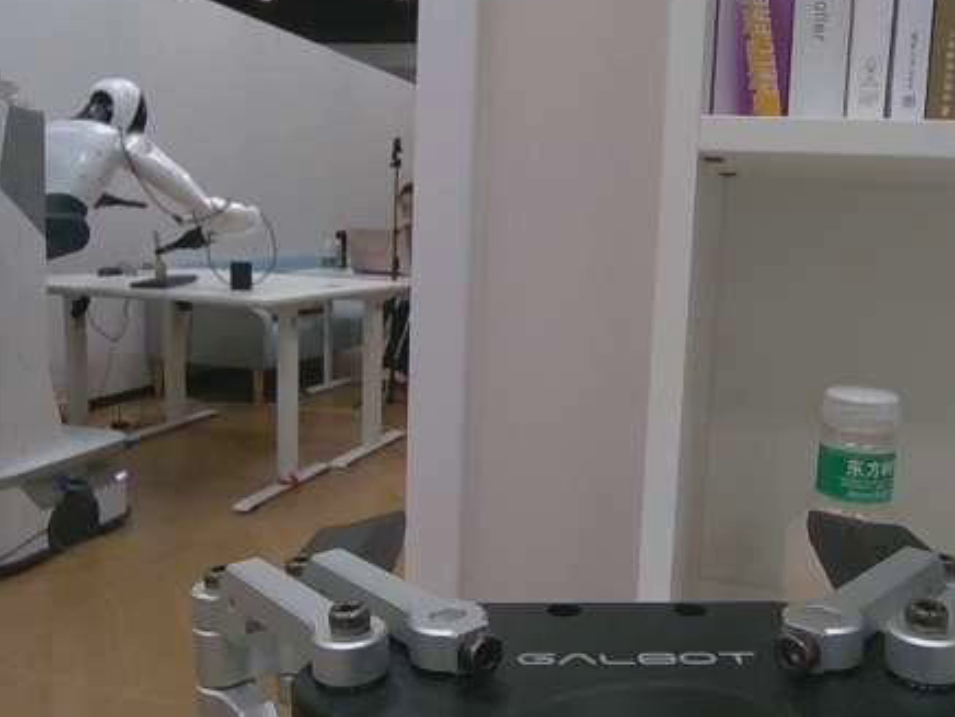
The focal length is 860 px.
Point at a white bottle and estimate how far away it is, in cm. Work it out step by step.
Pixel: (855, 472)
Endpoints: (813, 487), (893, 509)
Apparent size = √((893 − 813)² + (509 − 487)²) = 83 px
True size ≈ 4.3 cm
Distance = focal length × true size ÷ apparent size = 860 × 4.3 ÷ 83 = 44.6 cm
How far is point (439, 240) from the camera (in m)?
0.740
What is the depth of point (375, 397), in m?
3.820
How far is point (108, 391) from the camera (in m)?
4.302
